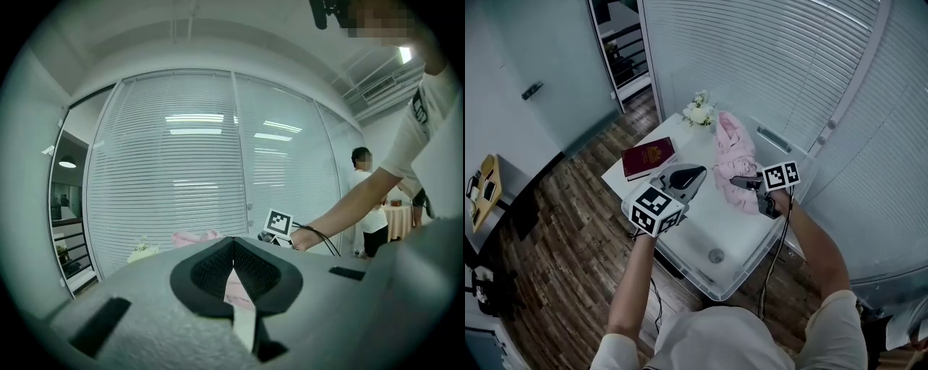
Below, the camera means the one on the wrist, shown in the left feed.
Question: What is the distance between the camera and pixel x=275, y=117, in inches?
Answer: around 31.6 inches

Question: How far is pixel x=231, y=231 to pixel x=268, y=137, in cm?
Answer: around 70.0 centimetres

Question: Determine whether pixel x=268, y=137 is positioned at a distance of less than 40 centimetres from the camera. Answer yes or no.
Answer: no

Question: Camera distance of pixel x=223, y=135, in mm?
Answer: around 675 millimetres

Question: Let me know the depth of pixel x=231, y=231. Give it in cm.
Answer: around 61.3 centimetres

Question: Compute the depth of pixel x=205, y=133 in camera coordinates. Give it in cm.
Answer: around 65.0 centimetres

